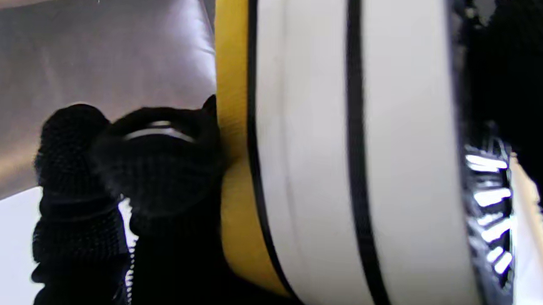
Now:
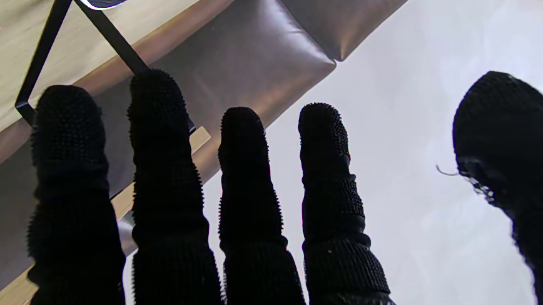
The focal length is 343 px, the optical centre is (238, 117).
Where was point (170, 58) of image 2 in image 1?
[20, 14]
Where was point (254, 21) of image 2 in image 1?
[162, 17]
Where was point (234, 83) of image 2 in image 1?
[99, 82]
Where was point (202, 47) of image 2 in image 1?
[75, 19]
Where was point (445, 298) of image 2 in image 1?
out of view
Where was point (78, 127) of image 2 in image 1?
on the gripper
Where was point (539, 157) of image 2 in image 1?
on the gripper
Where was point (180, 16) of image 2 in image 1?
out of view
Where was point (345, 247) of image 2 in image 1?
on the gripper
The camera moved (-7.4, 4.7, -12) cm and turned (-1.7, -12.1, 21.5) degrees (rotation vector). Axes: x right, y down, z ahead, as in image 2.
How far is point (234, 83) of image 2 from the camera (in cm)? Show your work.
In image 1: (99, 82)
Lens distortion: small
With the camera's turn undone = (99, 82) rotated by (1.7, 12.1, -21.5) degrees = (171, 112)
Parallax in x = 171 - 234 = -63 px
Pixels from centre = 171 - 238 = -67 px
Depth = (focal length * move right - pixels from centre * move ahead) / parallax = (343 * (-7.4) - (-67) * (-12)) / (-63) = (-2538.2 - 804) / (-63) = -3342.2 / (-63) = 53.1 cm
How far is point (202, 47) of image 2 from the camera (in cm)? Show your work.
In image 1: (75, 19)
Lens distortion: small
With the camera's turn undone = (75, 19) rotated by (1.7, 12.1, -21.5) degrees = (131, 66)
Parallax in x = 131 - 202 = -71 px
Pixels from centre = 131 - 238 = -107 px
Depth = (focal length * move right - pixels from centre * move ahead) / parallax = (343 * (-7.4) - (-107) * (-12)) / (-71) = (-2538.2 - 1284) / (-71) = -3822.2 / (-71) = 53.8 cm
